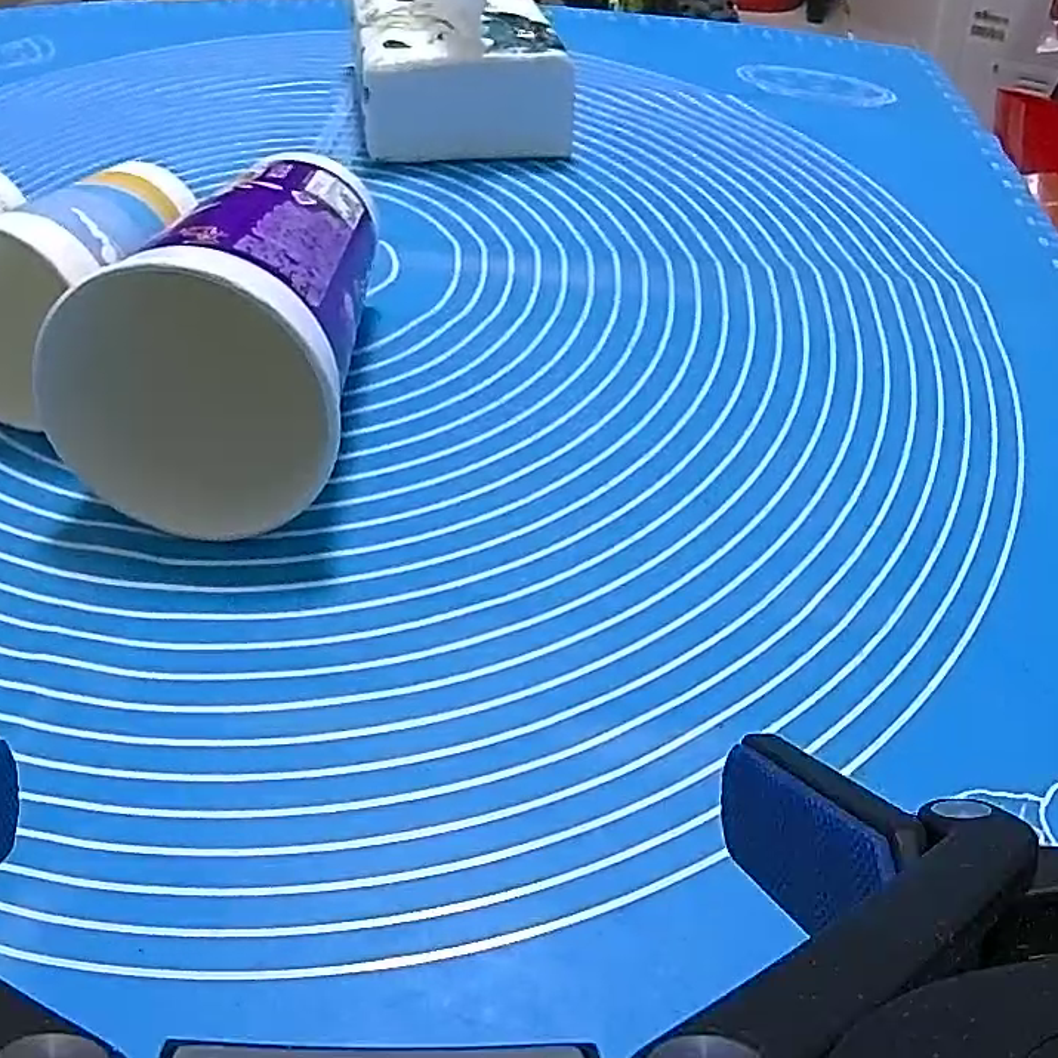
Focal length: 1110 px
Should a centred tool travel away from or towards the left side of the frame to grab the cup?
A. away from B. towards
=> B
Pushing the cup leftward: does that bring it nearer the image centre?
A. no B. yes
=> A
